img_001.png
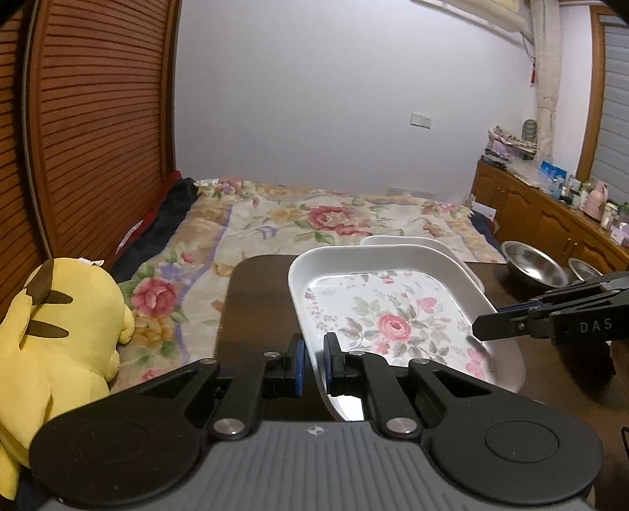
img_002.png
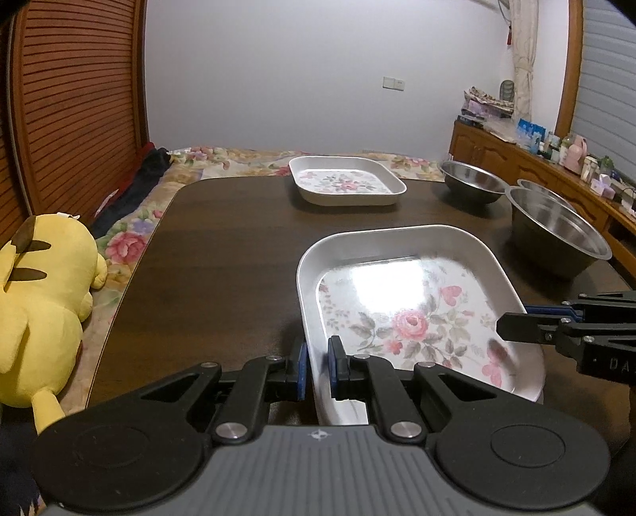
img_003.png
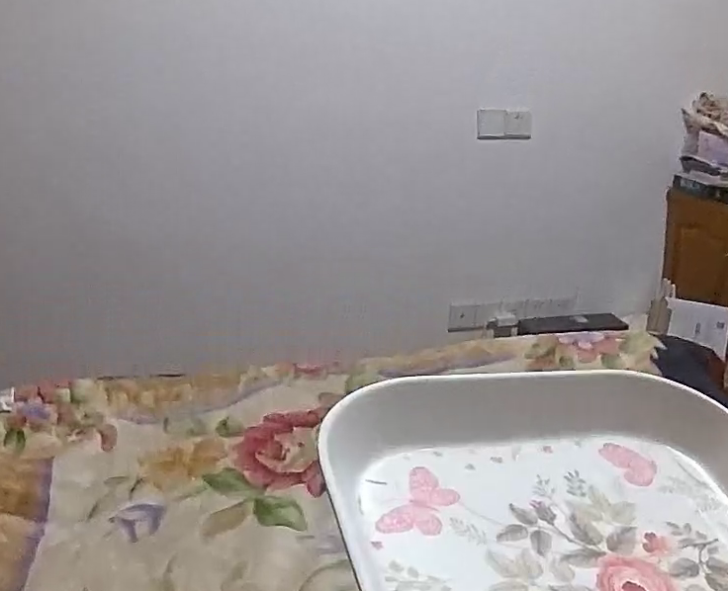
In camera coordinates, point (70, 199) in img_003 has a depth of 1958 mm.
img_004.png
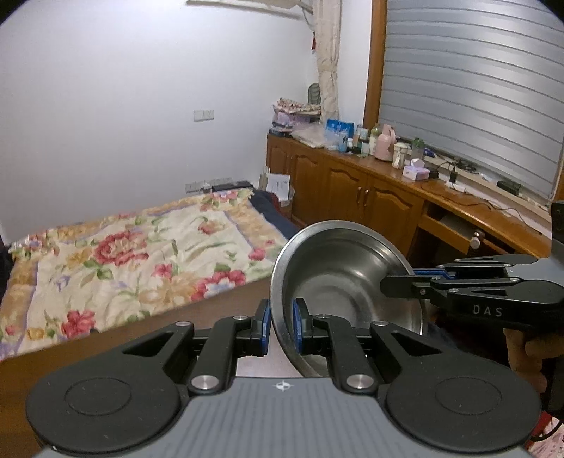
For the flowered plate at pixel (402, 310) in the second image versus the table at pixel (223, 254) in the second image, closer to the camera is the flowered plate.
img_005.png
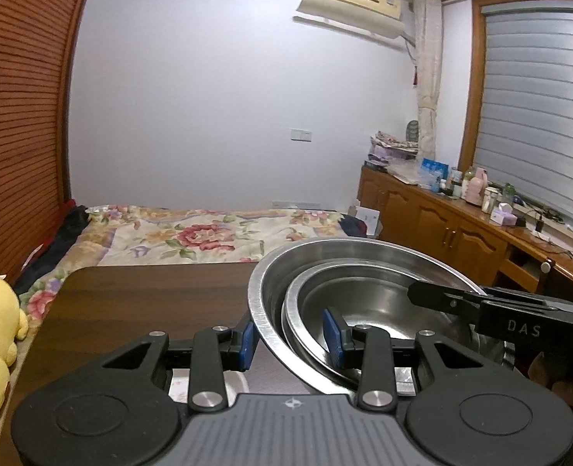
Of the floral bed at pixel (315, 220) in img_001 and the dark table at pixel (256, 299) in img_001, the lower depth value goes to the dark table.
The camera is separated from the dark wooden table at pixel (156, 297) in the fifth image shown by 400 mm.
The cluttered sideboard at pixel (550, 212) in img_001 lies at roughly 1304 mm from the camera.
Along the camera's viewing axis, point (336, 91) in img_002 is 1833 mm out.
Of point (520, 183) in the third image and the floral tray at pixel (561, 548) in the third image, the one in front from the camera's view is the floral tray at pixel (561, 548) in the third image.
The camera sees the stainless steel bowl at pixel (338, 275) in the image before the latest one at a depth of 214 mm.
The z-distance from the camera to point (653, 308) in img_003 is 2206 mm.
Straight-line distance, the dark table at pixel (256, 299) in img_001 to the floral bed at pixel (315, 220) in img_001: 856 mm.
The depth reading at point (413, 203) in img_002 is 382 mm.
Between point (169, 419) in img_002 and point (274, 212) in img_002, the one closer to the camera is point (169, 419) in img_002.
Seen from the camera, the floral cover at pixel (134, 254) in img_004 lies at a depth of 951 mm.
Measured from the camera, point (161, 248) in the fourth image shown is 1007 mm away.
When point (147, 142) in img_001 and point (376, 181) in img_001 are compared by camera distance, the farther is point (376, 181) in img_001.
